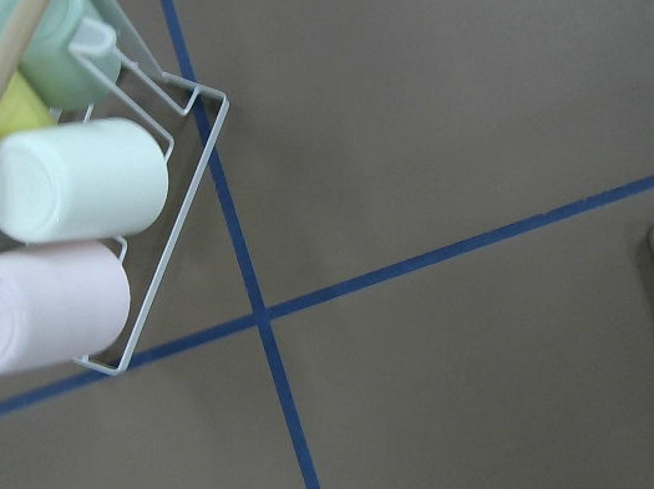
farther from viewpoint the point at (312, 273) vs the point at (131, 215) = the point at (312, 273)
